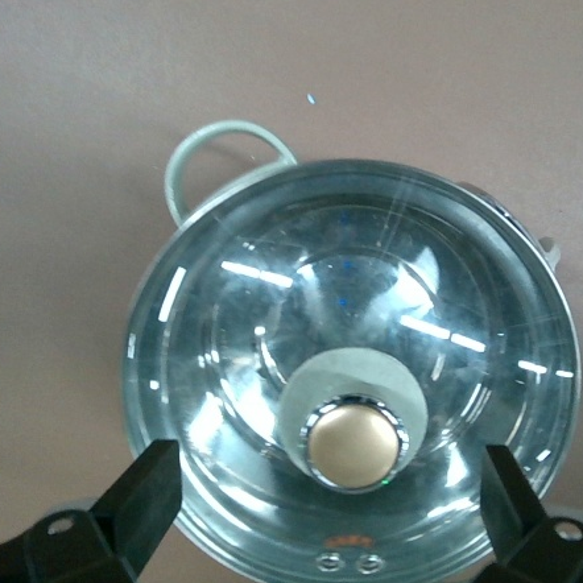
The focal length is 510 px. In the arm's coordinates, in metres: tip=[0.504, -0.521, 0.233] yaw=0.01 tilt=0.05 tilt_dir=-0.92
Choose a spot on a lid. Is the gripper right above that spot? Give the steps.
Lid: at (314, 384)
Spot straight below the gripper: (335, 417)
Gap right in the picture ≈ -0.009 m
Gap up in the picture ≈ 0.009 m
Picture right, in the arm's axes = (cos(yaw), sin(yaw)) = (cos(0.01), sin(0.01)) = (1.000, 0.010)
Picture up, in the arm's axes = (-sin(yaw), cos(yaw)) = (-0.010, 1.000)
Move = gap right × picture right + gap up × picture up = -0.009 × (1.000, 0.010) + 0.009 × (-0.010, 1.000) = (-0.009, 0.009) m
New position = tip + move = (0.504, -0.521) + (-0.009, 0.009) = (0.495, -0.512) m
Distance to move = √((-0.009)² + 0.009²) = 0.013 m
Lined up (within 0.02 m)? 0.013 < 0.02, so yes
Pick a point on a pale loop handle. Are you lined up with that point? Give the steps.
Pale loop handle: at (232, 127)
Spot straight below the gripper: (335, 417)
Gap right in the picture ≈ -0.051 m
Gap up in the picture ≈ 0.127 m
Picture right, in the arm's axes = (cos(yaw), sin(yaw)) = (cos(0.01), sin(0.01)) = (1.000, 0.010)
Picture up, in the arm's axes = (-sin(yaw), cos(yaw)) = (-0.010, 1.000)
Move = gap right × picture right + gap up × picture up = -0.051 × (1.000, 0.010) + 0.127 × (-0.010, 1.000) = (-0.052, 0.126) m
New position = tip + move = (0.504, -0.521) + (-0.052, 0.126) = (0.452, -0.395) m
Distance to move = √((-0.052)² + 0.126²) = 0.136 m
Lined up (within 0.02 m)? 0.136 ≥ 0.02, so no
